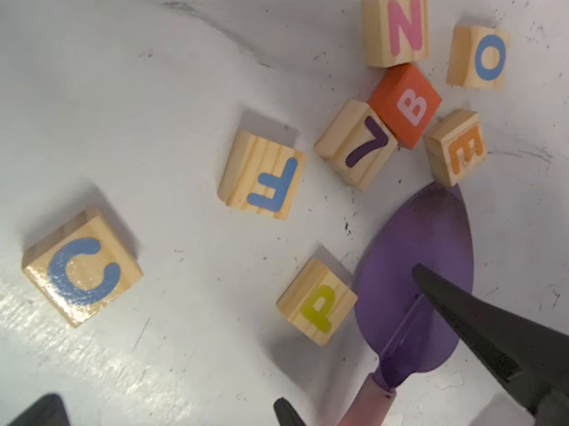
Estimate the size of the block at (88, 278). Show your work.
True size: about 3.2 cm
Opposite edges: (55, 231), (107, 304)
Apparent size = sqrt((107 - 55)^2 + (304 - 231)^2) = 90 px
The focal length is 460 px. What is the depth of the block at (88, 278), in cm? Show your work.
Depth = focal length * true size / apparent size = 460 * 3.2 / 90 = 16.4 cm
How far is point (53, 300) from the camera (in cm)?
16.5
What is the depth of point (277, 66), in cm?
20.5
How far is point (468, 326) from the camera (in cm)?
20.0
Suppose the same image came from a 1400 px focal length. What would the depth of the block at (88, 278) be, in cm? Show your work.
Depth = focal length * true size / apparent size = 1400 * 3.2 / 90 = 49.8 cm
